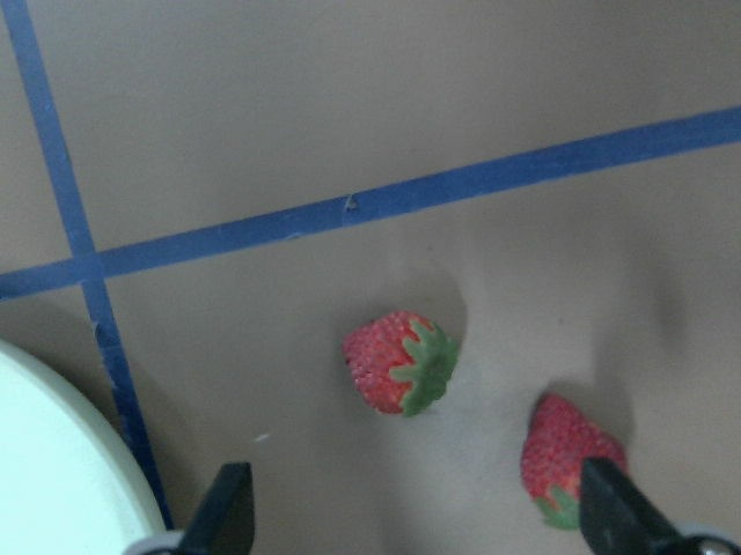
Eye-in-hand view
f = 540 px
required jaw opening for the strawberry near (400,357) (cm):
3.2
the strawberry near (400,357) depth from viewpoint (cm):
16.1
